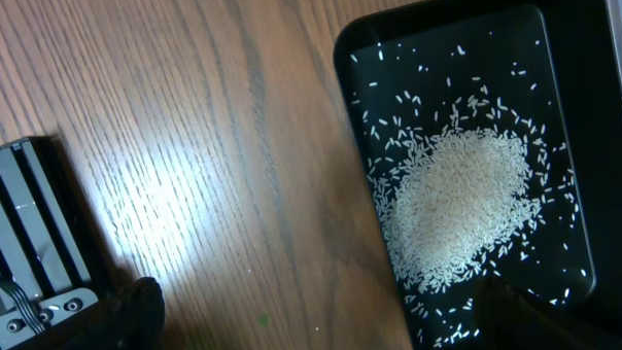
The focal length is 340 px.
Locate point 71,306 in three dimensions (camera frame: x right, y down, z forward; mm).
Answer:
(-159, 87, 222)

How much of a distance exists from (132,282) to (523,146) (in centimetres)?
31.8

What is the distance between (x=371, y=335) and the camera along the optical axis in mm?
266

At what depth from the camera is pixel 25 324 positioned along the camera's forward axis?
0.716 feet

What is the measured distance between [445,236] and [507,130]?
0.10m

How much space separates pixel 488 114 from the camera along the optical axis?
25.5cm

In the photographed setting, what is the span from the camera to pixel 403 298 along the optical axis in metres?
0.26

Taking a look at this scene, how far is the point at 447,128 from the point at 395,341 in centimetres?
17.4

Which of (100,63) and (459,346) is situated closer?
(100,63)

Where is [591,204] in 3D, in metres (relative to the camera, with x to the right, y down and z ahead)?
(0.224, 0.023, 0.261)

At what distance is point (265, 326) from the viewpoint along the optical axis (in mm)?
259

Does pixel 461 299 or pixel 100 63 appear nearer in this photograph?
pixel 100 63

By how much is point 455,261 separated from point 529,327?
0.696 ft

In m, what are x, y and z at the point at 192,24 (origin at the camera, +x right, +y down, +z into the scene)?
(-0.084, -0.106, 0.235)

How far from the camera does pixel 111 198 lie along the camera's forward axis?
0.24 metres

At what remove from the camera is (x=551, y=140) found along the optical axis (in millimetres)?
261

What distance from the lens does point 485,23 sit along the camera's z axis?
0.816 feet

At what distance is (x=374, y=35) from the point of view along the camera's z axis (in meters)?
0.23

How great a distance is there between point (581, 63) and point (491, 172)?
0.10m

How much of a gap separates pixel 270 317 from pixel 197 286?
61mm

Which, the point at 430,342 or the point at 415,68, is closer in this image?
the point at 415,68
